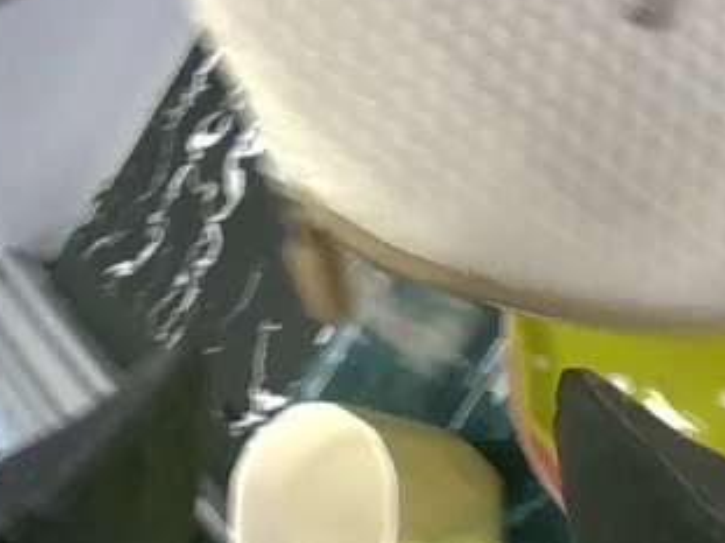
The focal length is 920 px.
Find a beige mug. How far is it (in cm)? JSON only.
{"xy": [367, 511], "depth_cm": 34.8}
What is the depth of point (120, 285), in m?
0.616
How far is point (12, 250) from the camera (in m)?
0.698
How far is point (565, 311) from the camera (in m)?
0.142
